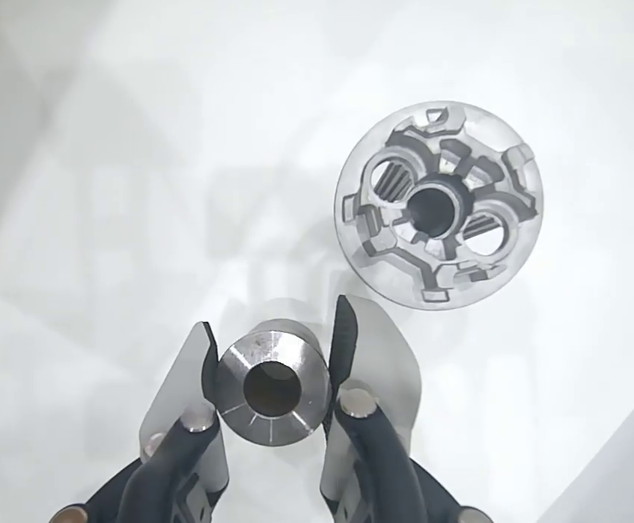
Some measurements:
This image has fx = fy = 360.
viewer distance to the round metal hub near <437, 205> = 103 mm
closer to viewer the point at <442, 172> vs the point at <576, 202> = The point at <442, 172>
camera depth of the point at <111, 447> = 161 mm
